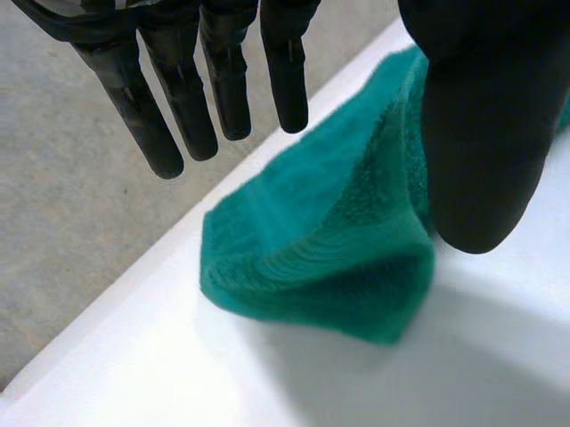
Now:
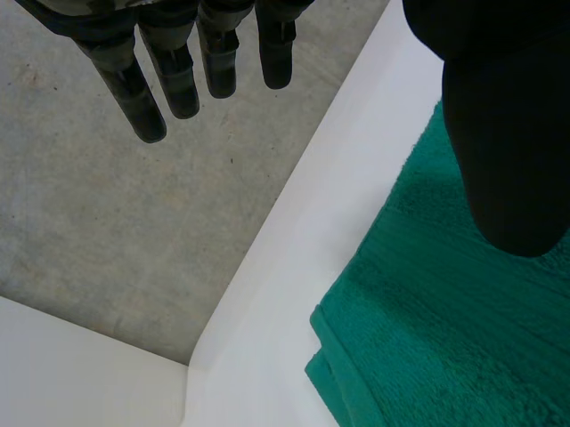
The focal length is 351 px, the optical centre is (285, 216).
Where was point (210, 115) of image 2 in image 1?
[118, 144]
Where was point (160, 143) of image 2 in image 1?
[57, 154]
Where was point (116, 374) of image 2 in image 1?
out of view
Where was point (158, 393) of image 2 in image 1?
out of view
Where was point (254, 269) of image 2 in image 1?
[111, 300]
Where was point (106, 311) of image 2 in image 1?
out of view
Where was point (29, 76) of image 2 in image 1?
out of view
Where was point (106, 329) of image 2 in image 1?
out of view
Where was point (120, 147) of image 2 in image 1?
[9, 144]
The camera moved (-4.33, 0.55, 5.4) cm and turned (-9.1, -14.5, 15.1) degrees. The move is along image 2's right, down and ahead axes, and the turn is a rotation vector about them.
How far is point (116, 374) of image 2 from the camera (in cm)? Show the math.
Match in image 1: out of view, so can't triangulate
Depth by eye ≈ 51.4 cm
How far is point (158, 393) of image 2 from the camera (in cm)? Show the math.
Match in image 1: out of view, so can't triangulate
Depth by eye ≈ 52.0 cm
